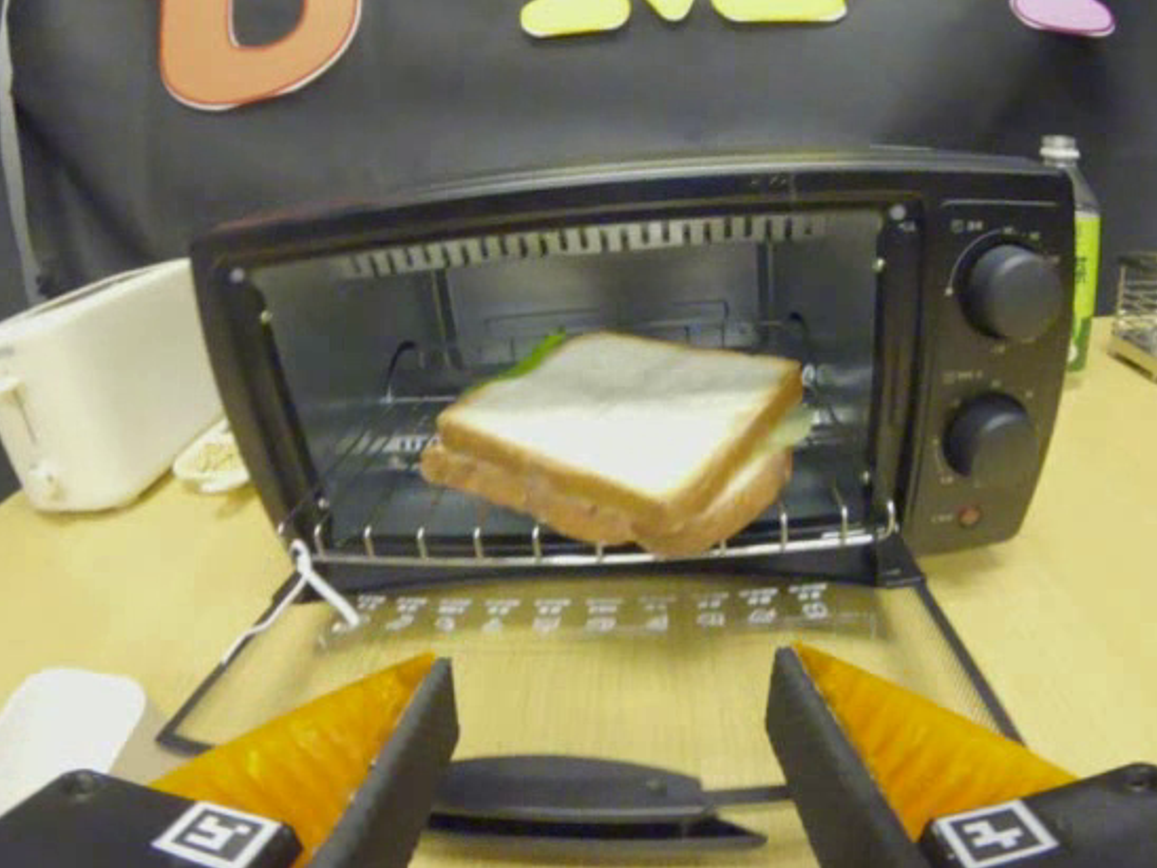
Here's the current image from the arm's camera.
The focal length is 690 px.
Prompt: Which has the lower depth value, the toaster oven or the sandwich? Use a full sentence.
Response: Comparing the toaster oven and the sandwich, the smaller distance from the camera belongs to the sandwich.

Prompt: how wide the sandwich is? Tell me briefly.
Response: The sandwich is roughly 12.8cm across.

